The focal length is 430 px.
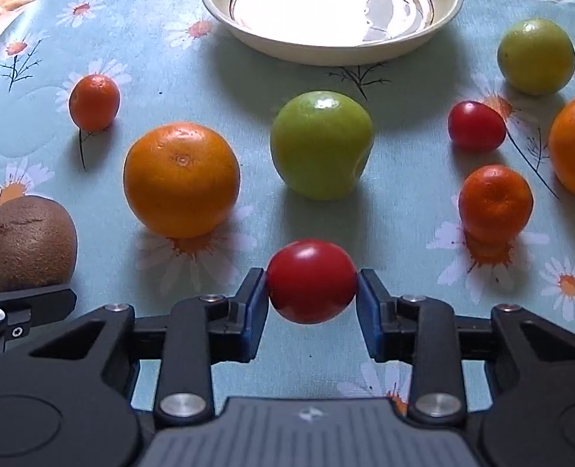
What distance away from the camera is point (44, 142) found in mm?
263

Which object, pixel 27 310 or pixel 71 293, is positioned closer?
pixel 27 310

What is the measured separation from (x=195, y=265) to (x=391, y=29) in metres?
0.216

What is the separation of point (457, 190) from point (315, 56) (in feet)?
0.386

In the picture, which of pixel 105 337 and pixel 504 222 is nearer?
pixel 105 337

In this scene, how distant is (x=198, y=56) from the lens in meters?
0.294

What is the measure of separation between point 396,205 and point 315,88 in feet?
0.323

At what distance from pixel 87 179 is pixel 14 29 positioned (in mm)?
230

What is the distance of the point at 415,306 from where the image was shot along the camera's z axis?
0.332 feet

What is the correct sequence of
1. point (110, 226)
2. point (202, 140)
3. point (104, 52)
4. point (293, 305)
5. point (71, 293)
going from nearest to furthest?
point (293, 305)
point (71, 293)
point (202, 140)
point (110, 226)
point (104, 52)

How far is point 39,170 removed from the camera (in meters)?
0.252

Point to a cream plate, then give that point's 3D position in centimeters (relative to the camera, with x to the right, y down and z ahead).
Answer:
[333, 50], at (2.7, -10.8, 24.2)

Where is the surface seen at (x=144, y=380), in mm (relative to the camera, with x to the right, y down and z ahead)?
(-64, 68, 181)

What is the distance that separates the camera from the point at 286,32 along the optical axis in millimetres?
289

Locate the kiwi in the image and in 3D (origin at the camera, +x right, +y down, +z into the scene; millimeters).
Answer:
[29, 243], at (-116, 8, 171)

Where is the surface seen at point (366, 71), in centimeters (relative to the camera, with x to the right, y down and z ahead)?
(5.3, -10.9, 27.6)

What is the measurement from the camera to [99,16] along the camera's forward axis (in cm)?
33.4

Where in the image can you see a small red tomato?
[312, 281]

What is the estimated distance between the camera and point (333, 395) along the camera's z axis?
0.593 ft

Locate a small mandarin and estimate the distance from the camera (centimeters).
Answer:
(93, 102), 24.4 centimeters

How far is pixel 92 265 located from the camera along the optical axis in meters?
0.218

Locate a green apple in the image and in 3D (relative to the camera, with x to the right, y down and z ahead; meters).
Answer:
(320, 144), at (0.015, -0.041, 0.196)

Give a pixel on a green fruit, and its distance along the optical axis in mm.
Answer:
(536,56), 227 mm
